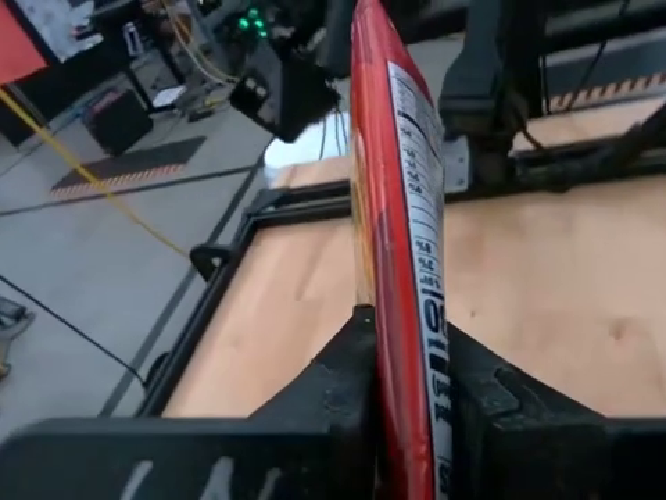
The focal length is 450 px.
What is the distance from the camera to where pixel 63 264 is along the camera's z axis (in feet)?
9.121

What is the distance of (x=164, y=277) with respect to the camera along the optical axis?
2311mm

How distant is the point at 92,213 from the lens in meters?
3.198

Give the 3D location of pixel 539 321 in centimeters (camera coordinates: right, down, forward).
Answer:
(19.7, 6.8, 41.8)

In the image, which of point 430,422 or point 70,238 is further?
point 70,238

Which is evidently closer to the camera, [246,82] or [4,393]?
[246,82]

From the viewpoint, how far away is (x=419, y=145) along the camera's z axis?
0.298ft

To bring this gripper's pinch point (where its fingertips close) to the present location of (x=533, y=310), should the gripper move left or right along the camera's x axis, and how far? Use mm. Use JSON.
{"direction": "right", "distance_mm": 181}

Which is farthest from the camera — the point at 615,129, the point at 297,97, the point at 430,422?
the point at 615,129

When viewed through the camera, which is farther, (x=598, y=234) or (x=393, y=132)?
(x=598, y=234)

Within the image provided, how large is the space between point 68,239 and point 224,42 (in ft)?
8.341

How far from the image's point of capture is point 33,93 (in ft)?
16.534

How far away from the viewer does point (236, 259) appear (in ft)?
2.153

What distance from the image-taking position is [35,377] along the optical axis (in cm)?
205.4

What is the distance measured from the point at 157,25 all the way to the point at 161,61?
13.86 inches

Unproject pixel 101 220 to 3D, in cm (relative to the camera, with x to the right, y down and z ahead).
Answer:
(-153.7, -19.9, 306.8)

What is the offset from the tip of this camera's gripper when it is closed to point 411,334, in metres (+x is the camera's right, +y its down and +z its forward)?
(-0.002, -0.006, -0.033)

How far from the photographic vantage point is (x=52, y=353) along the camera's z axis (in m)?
2.148

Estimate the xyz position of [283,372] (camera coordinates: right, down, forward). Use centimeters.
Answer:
(-5.2, 13.1, 48.3)

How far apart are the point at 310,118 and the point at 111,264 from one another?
260.7cm

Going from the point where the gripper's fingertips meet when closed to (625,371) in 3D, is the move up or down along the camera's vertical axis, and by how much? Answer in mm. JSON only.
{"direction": "down", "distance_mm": 80}

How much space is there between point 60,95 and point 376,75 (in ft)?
20.311

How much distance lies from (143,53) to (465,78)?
4.578 m

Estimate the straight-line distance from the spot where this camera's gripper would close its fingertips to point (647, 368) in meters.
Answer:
0.349

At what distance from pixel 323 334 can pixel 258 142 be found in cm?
280.2

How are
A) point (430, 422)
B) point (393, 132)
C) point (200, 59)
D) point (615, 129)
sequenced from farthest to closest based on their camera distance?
point (200, 59) > point (615, 129) > point (393, 132) > point (430, 422)

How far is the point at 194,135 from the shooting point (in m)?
3.682
